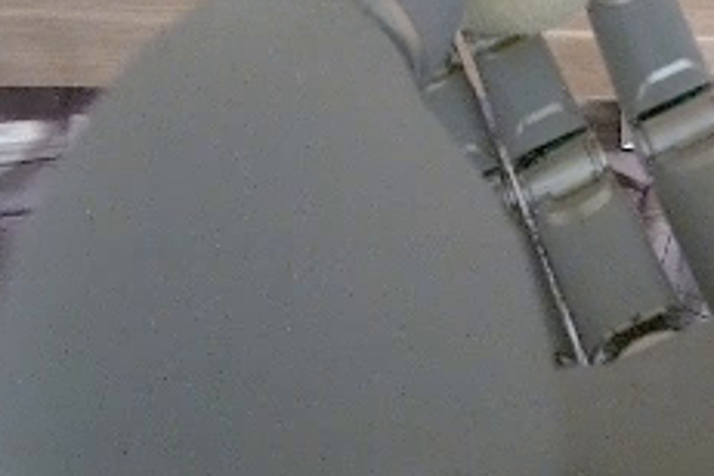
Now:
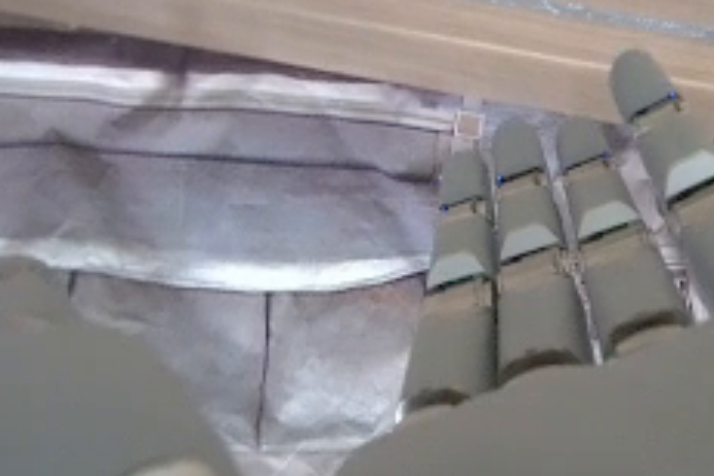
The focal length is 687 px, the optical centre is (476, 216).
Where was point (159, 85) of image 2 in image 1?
[39, 134]
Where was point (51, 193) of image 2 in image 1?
out of view
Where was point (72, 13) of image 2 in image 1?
out of view
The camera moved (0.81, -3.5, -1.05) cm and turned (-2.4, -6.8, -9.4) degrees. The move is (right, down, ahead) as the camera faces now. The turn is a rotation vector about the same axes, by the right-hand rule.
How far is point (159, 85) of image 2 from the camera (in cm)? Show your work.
Same point in image 1: (39, 134)
Lens distortion: small, but non-square pixels can throw off triangulation
Estimated depth ≈ 67.8 cm
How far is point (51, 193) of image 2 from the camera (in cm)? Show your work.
Same point in image 1: out of view, so can't triangulate
Estimated depth ≈ 68.3 cm
